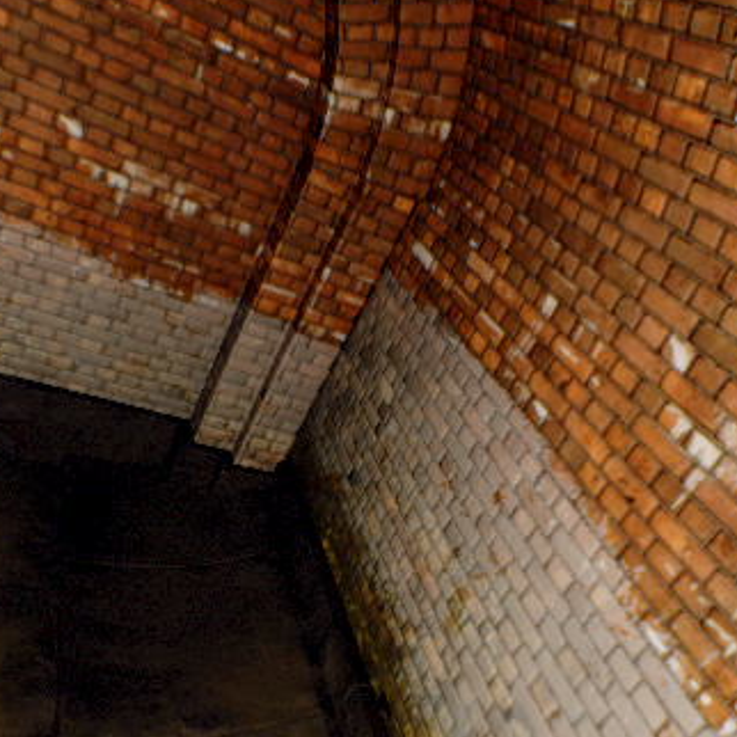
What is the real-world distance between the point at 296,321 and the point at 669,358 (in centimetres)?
270

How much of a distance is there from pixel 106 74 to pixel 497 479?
3.03 meters

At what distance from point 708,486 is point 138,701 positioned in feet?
9.60

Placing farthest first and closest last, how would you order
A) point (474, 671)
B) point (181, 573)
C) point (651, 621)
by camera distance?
point (181, 573) → point (474, 671) → point (651, 621)

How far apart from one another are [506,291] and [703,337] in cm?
121

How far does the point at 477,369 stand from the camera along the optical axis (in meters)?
3.70

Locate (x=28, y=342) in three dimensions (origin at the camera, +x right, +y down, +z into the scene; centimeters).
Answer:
(-224, -14, 477)

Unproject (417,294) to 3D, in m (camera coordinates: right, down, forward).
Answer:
(0.27, -0.39, 4.41)

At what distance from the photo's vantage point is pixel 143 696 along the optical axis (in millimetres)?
3606

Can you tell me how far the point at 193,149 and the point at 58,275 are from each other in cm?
115

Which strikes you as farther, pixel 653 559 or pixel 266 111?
pixel 266 111

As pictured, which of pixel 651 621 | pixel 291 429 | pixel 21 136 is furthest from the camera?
pixel 291 429

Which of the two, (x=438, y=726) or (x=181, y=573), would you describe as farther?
(x=181, y=573)

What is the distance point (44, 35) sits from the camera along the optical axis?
4043 millimetres

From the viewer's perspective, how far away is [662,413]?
264 centimetres

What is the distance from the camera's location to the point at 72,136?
4.30 m

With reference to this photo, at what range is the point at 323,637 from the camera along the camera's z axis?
4.05 m

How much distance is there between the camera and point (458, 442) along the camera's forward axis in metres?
3.66

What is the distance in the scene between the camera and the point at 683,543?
7.95 feet

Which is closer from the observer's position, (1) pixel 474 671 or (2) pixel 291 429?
(1) pixel 474 671

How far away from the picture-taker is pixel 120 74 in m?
4.24

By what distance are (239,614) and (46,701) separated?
3.87 ft

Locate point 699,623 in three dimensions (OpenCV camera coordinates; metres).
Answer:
(1.05, 0.83, 2.29)
